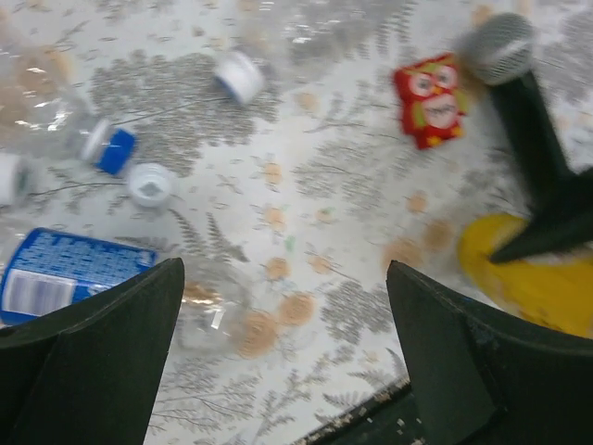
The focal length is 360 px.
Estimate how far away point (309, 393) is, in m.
0.32
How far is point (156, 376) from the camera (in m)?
0.12
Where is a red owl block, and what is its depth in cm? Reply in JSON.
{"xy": [427, 85], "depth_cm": 29.2}
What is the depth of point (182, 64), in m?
0.26
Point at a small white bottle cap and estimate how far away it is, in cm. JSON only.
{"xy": [15, 169], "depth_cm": 20.5}
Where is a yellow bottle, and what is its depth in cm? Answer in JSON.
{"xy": [547, 289], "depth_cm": 21.7}
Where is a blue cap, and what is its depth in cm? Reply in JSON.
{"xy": [118, 152], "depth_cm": 22.6}
